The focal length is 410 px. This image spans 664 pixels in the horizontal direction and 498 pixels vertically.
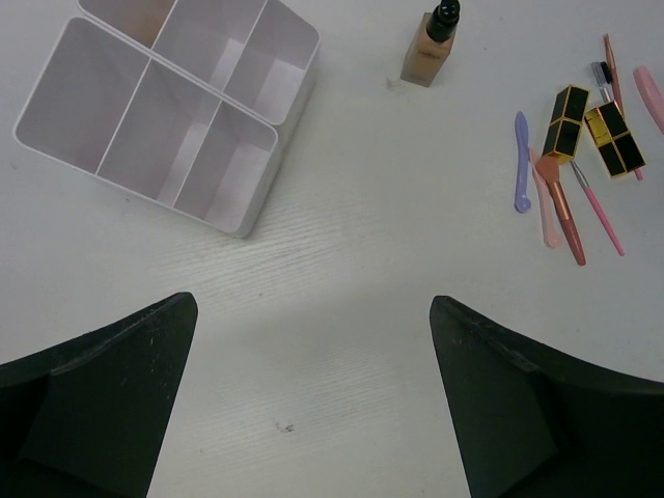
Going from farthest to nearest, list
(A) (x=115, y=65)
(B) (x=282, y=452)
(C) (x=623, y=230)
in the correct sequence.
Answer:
(C) (x=623, y=230) → (B) (x=282, y=452) → (A) (x=115, y=65)

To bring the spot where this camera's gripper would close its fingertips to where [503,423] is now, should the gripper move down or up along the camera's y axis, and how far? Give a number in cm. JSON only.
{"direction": "down", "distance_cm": 2.0}

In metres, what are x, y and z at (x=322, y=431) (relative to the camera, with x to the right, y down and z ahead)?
(-0.006, 0.169, 0.388)

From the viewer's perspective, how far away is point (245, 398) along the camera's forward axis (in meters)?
0.386

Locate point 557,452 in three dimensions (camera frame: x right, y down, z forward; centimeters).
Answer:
(3.9, 3.4, 6.8)

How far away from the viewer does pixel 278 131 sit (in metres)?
0.338

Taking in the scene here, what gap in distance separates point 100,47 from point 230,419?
328 mm

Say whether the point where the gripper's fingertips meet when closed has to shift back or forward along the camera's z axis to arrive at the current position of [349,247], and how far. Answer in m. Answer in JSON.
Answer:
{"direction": "forward", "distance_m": 0.251}

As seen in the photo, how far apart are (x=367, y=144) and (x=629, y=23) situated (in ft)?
1.041

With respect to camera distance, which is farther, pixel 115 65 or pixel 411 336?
pixel 411 336

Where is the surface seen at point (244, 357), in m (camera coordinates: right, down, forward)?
(-0.080, 0.098, 0.388)

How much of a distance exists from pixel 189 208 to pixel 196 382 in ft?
0.550

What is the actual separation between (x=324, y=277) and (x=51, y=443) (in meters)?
0.328

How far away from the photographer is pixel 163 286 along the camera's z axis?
15.29 inches

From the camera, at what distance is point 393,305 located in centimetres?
39.9

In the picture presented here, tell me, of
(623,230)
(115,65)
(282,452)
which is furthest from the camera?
(623,230)

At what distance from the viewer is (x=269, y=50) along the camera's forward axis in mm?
369

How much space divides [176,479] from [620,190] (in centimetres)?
53.0

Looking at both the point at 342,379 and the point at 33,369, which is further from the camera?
the point at 342,379

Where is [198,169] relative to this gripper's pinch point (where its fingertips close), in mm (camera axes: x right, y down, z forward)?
(-97, -85, 172)

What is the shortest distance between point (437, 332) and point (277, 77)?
0.346 m

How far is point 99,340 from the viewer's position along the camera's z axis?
0.096m

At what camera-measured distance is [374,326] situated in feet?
1.302

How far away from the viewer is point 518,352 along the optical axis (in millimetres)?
89

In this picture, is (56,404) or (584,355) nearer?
(56,404)

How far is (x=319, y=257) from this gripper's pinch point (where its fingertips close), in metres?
0.249

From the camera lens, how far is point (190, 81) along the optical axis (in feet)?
0.977
